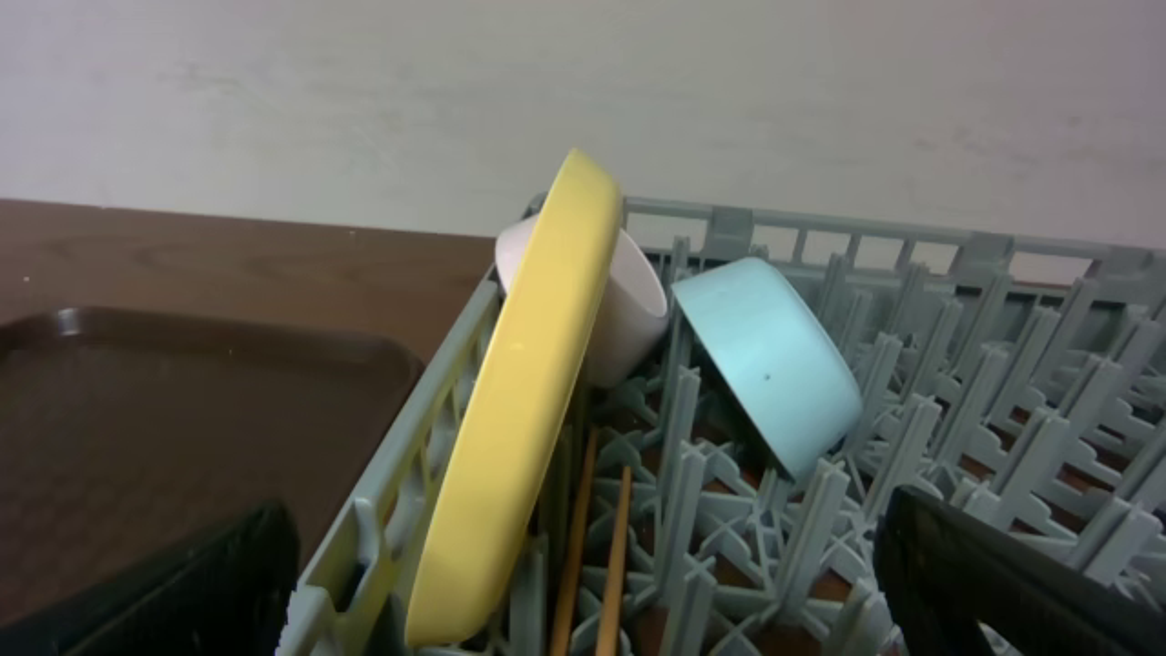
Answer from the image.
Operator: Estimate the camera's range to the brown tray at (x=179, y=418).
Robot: 357 millimeters
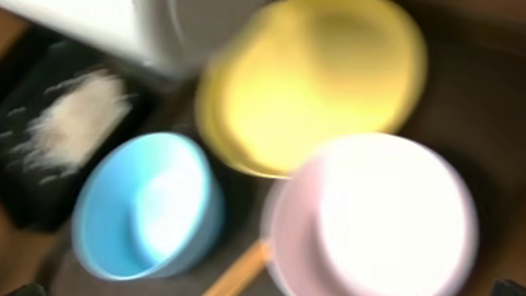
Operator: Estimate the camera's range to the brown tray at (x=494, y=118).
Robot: 303 millimeters
